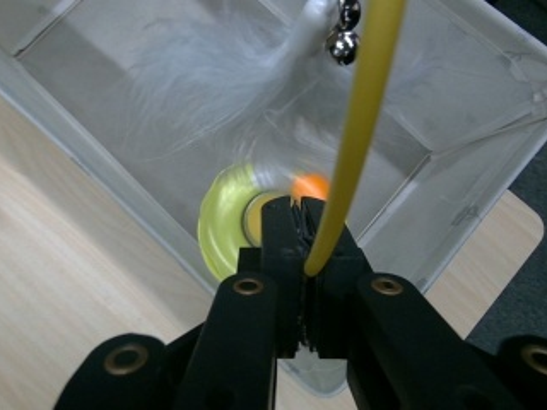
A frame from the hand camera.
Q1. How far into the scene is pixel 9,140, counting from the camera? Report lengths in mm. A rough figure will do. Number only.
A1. 425

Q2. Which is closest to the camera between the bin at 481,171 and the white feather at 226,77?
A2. bin

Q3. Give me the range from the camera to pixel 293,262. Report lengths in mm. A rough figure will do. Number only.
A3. 85

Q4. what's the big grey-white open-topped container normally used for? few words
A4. storing or holding loose items

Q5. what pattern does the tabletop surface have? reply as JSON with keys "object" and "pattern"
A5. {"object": "tabletop", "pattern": "light wood grain"}

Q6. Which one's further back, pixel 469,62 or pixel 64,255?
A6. pixel 64,255

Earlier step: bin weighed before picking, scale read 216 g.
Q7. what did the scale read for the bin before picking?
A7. 216 g

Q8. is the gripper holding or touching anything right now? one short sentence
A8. I can't tell for sure, because the closed jaws hide whatever might be at their tips.

